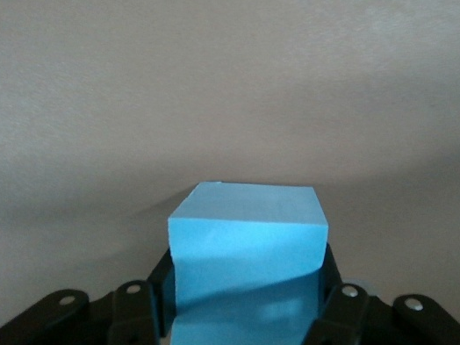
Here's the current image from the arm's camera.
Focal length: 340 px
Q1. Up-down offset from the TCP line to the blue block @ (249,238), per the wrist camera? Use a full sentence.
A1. The TCP, moving up or down in the tool frame to center on the blue block @ (249,238), needs to go 29 mm up.

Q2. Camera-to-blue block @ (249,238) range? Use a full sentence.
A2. Looking through the camera, the blue block @ (249,238) is about 131 mm away.

